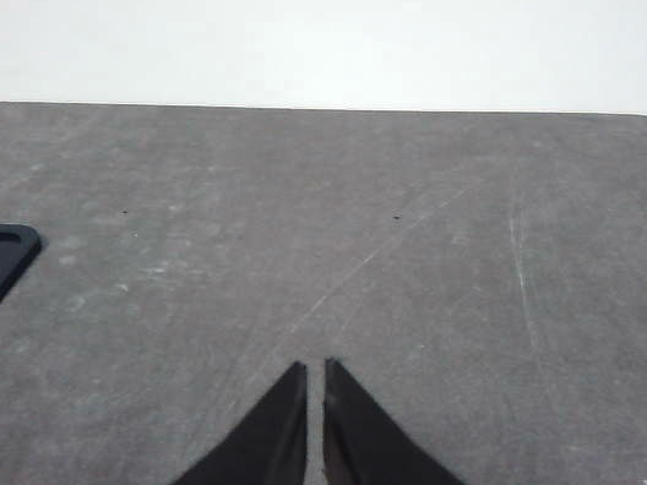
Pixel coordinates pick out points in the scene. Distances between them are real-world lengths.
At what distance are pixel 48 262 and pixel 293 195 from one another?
206mm

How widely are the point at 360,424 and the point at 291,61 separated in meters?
0.645

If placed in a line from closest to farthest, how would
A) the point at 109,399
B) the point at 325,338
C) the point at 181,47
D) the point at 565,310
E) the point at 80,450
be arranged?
the point at 80,450 → the point at 109,399 → the point at 325,338 → the point at 565,310 → the point at 181,47

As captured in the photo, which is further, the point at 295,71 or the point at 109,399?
the point at 295,71

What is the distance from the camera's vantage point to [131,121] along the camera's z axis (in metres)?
0.649

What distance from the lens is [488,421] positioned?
0.918 ft

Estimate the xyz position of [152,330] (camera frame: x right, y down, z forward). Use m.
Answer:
(-0.103, 0.053, 0.331)

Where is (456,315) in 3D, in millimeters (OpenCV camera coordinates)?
(84, 46, 353)

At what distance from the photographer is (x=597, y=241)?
0.439 metres

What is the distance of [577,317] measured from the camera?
35.6 cm

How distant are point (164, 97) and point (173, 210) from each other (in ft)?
0.972

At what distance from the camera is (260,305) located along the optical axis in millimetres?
356

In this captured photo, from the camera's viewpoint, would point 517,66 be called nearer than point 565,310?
No

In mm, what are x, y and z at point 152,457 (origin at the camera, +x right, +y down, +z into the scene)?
(-79, 99, 255)

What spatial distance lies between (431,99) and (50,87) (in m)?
0.481

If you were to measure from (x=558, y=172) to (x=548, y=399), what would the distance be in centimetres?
32.6

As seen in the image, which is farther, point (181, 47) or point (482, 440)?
point (181, 47)

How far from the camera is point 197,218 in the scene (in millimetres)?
453

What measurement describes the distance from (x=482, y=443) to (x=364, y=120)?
47.9 cm

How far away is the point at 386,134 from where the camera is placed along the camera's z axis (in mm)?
641

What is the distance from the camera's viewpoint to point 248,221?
17.78 inches

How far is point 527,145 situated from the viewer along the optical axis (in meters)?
0.622

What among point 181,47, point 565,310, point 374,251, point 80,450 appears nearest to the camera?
point 80,450
